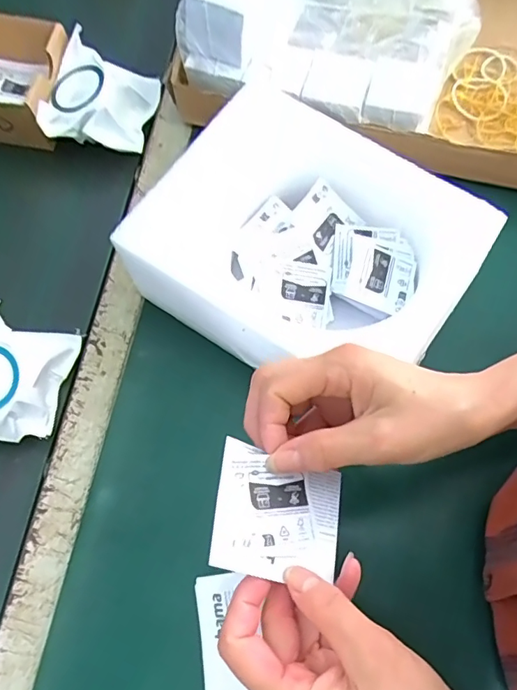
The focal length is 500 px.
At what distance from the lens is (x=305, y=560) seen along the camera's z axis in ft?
0.814

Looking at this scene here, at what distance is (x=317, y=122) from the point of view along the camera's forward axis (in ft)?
1.422

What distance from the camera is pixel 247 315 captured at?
414mm

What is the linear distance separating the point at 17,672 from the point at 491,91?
2.111 feet

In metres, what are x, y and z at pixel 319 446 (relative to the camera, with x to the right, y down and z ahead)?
(0.032, 0.056, 0.255)

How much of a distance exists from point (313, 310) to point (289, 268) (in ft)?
0.123

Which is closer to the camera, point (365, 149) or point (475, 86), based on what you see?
point (365, 149)

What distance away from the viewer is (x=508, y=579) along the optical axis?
269 mm

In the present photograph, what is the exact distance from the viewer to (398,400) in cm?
25.0

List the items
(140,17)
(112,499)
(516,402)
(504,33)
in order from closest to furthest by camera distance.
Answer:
(516,402)
(112,499)
(504,33)
(140,17)

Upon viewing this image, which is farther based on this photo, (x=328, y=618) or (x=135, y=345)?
(x=135, y=345)

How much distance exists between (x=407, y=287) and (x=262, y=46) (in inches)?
9.42

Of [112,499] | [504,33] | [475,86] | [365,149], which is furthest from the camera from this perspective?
[504,33]

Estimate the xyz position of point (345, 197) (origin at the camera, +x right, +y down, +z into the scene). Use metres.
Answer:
(0.074, -0.114, 0.445)

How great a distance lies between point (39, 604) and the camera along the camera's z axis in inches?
14.04

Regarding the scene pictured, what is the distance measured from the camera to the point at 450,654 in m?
0.358

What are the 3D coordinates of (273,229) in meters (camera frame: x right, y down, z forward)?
(0.014, -0.085, 0.430)

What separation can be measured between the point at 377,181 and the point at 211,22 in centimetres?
19.3

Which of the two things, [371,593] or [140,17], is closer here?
[371,593]

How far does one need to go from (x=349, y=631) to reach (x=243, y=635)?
0.170 ft

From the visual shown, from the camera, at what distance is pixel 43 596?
1.178ft

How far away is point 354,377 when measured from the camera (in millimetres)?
256

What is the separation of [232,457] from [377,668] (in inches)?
4.87
